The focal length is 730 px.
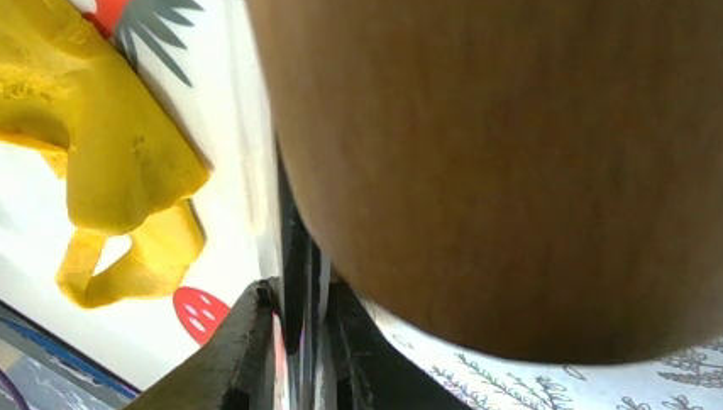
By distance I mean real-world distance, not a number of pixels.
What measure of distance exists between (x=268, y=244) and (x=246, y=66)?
49 mm

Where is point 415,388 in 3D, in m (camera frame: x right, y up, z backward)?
(0.006, -0.022, -0.090)

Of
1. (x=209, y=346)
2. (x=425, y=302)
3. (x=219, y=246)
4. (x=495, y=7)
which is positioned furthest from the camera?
(x=219, y=246)

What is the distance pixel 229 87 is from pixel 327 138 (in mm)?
51

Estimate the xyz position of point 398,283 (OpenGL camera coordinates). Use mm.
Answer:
(3, -7, -67)

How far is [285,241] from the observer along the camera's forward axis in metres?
0.131

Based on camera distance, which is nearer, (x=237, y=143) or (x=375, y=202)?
(x=375, y=202)

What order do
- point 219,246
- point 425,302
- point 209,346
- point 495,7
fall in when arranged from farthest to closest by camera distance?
point 219,246 > point 209,346 > point 425,302 > point 495,7

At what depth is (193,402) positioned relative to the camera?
3.24 inches

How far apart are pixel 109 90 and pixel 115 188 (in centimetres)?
1.8

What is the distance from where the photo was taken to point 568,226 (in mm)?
54

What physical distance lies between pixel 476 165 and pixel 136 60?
0.078 meters

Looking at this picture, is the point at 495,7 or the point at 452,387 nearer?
the point at 495,7

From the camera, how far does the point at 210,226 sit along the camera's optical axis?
0.149 meters

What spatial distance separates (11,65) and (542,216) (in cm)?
9.0

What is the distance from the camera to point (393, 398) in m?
0.086

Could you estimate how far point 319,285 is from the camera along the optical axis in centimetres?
13.6

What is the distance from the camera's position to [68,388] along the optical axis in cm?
43.5

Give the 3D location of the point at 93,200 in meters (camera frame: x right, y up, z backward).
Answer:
(-0.046, 0.001, -0.121)

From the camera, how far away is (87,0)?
109 mm

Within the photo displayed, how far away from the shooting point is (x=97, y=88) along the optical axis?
0.112m

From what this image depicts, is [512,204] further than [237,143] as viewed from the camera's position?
No

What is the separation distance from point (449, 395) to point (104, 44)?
0.074 metres
